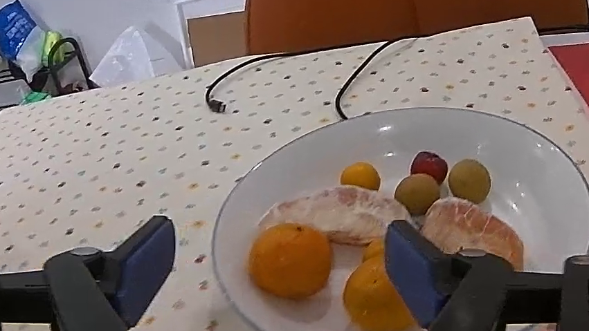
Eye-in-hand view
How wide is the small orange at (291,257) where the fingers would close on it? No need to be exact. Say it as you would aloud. Four centimetres
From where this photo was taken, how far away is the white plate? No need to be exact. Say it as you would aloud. Twenty-six centimetres
